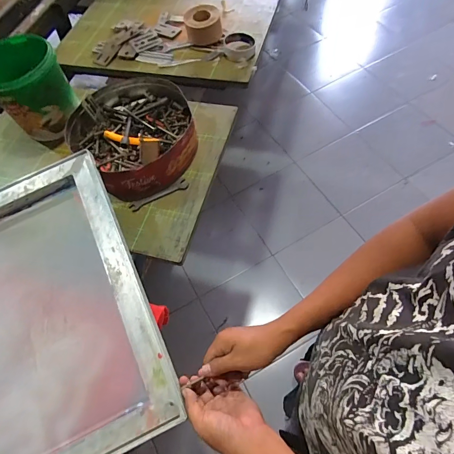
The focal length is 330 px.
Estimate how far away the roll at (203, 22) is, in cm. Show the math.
Endpoints: (203, 4), (203, 46)
Physical size ≈ 11.0 cm
Apparent size = 46 − 4 = 42 px
Depth = focal length × physical size ÷ apparent size = 330 × 11.0 ÷ 42 = 86.4 cm
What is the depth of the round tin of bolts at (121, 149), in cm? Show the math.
Endpoints: (95, 90), (177, 181)
Physical size ≈ 26.2 cm
Apparent size = √((177 − 95)² + (181 − 90)²) = 122 px
Depth = focal length × physical size ÷ apparent size = 330 × 26.2 ÷ 122 = 70.9 cm
